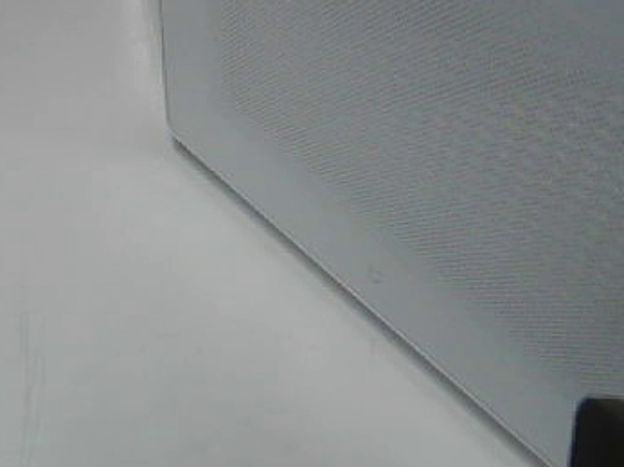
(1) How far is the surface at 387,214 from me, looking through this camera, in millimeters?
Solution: approx. 405mm
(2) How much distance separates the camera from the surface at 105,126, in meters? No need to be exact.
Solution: approx. 0.55m
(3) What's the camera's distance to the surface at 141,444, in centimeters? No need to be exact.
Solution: approx. 40cm
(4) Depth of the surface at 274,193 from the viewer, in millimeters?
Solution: approx. 476mm
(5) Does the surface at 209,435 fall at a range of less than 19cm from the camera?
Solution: no
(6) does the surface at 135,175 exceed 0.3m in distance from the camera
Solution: yes
